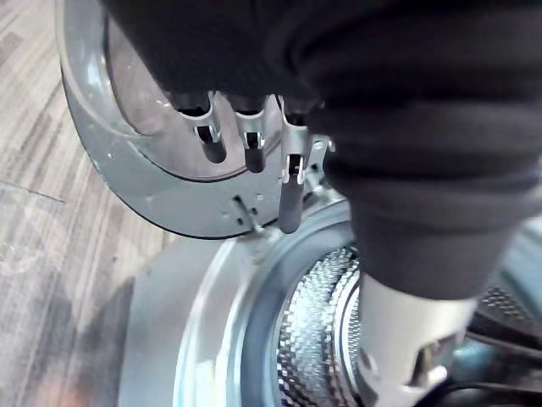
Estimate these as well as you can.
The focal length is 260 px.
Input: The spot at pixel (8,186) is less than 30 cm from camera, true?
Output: No
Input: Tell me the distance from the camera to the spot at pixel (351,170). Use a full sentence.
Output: In this image, the depth of the spot at pixel (351,170) is roughly 6.3 cm.
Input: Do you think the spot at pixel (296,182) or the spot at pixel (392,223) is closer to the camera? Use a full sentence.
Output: Looking at the spot at pixel (296,182) and the spot at pixel (392,223), what sits nearer the lens is the spot at pixel (392,223).
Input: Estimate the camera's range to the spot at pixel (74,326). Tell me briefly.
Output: The spot at pixel (74,326) sits 43.8 cm from the camera.
